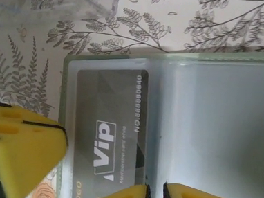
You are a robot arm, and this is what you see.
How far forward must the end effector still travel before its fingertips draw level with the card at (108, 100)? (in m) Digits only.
0.059

